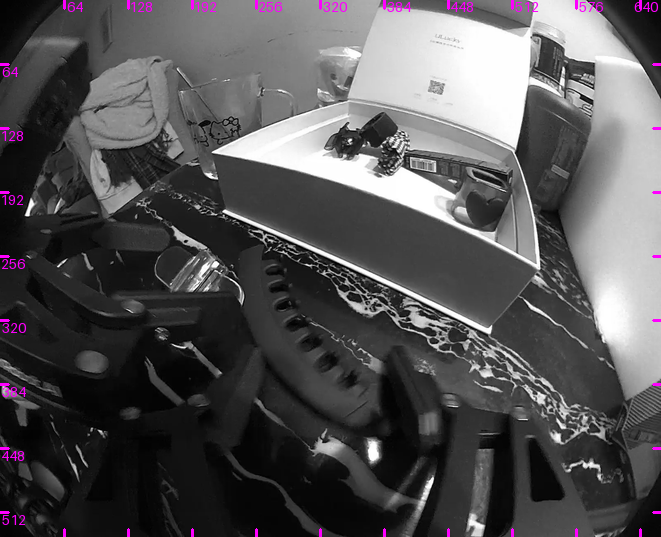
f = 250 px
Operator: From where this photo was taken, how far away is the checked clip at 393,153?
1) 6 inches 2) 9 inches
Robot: 2) 9 inches
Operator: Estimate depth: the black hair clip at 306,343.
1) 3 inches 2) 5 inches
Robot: 2) 5 inches
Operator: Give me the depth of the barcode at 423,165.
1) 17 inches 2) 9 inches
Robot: 2) 9 inches
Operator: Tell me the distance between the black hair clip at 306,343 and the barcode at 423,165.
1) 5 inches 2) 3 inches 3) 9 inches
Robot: 3) 9 inches
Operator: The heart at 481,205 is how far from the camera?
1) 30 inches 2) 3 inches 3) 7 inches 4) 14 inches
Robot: 3) 7 inches
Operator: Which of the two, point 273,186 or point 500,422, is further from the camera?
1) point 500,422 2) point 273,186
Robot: 2) point 273,186
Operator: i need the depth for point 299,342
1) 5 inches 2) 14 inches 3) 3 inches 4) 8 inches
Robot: 1) 5 inches
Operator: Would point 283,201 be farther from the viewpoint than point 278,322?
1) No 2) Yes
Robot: 2) Yes
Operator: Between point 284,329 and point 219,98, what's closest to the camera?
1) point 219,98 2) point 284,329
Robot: 2) point 284,329
